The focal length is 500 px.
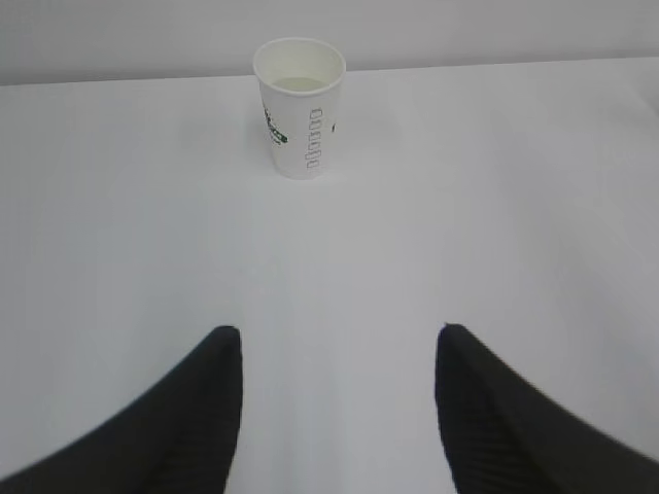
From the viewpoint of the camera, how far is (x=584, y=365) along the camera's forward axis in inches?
15.53

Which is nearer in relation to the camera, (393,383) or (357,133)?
(393,383)

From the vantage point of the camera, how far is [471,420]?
95 mm

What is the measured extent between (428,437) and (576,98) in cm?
46.9

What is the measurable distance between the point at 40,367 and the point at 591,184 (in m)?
0.53

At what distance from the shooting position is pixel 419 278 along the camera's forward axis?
445 mm

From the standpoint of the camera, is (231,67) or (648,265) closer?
(648,265)

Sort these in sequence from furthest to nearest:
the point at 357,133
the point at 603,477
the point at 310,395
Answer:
the point at 357,133 → the point at 310,395 → the point at 603,477

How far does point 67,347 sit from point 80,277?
0.218 feet

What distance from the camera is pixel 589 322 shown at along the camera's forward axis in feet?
1.38

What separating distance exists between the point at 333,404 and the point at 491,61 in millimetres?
537

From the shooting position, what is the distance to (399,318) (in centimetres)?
41.9

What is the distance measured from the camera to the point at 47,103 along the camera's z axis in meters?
0.60

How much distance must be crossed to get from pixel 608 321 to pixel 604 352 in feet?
0.10

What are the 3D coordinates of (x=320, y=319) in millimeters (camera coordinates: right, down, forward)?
(-7, 74, 416)

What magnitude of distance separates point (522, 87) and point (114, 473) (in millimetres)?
664

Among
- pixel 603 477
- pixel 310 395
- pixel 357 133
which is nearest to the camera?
pixel 603 477

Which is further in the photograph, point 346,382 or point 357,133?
point 357,133

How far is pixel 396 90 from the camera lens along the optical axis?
63.2cm

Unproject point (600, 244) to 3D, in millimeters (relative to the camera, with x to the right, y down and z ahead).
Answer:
(252, 13, 474)

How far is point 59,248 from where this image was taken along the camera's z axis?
17.99 inches

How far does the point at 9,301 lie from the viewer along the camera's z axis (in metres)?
0.42

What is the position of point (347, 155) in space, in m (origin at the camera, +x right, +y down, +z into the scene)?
(0.019, -0.081, 0.550)
